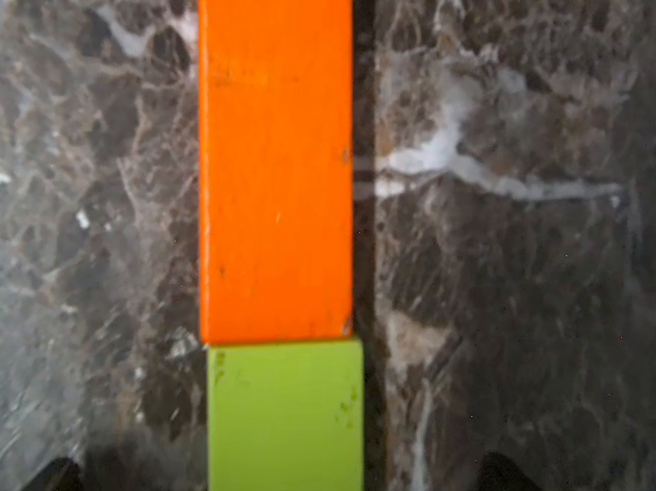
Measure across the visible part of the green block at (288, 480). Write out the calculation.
Physical size ≈ 2.9 cm
Opposite edges: (208, 481), (363, 480)
Size in pixels = √((363 − 208)² + (481 − 480)²) = 155 px
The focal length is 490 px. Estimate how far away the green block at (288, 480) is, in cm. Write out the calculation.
Depth = focal length × physical size ÷ size in pixels = 490 × 2.9 ÷ 155 = 9.2 cm
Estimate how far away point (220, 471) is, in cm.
9.0
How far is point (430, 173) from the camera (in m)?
0.110
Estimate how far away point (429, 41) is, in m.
0.110
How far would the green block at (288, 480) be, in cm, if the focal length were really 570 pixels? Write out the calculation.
Depth = focal length × physical size ÷ size in pixels = 570 × 2.9 ÷ 155 = 10.7 cm
